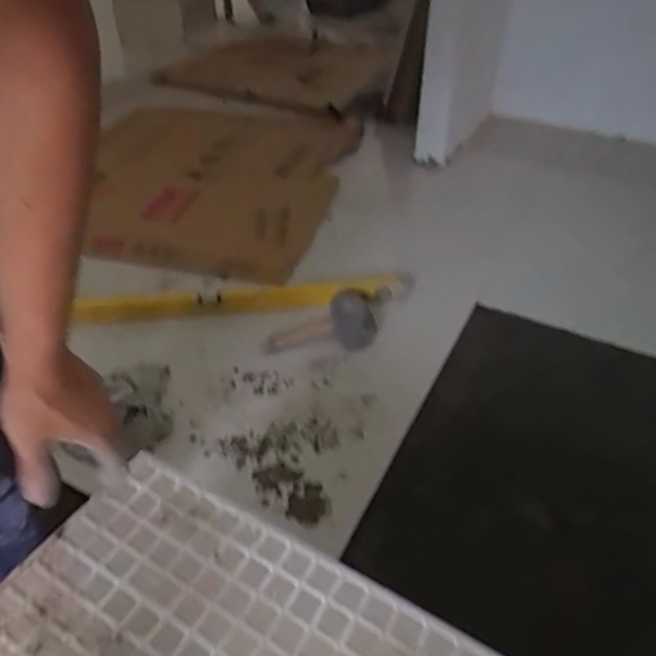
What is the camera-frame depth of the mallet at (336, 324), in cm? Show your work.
Edge pixels: (266, 352), (361, 294)
True span across the view ~ 23.7 cm
Apparent span = sqrt((361 - 266)**2 + (352 - 294)**2) = 111 px
Focal length ~ 580 px
Distance = focal length * true span / apparent span = 580 * 23.7 / 111 = 123.8 cm
